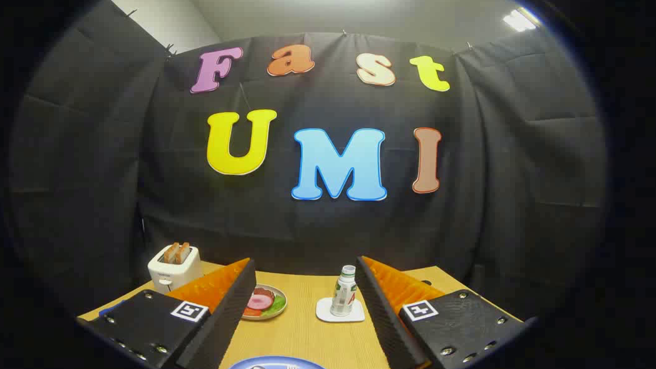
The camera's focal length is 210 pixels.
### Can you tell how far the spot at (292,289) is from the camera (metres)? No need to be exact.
0.62

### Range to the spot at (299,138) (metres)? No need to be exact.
0.73

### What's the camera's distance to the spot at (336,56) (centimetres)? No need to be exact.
77

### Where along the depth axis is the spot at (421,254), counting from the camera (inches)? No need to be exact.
30

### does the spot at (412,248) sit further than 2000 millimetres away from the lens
No

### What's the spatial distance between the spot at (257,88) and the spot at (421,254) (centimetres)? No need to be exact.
107

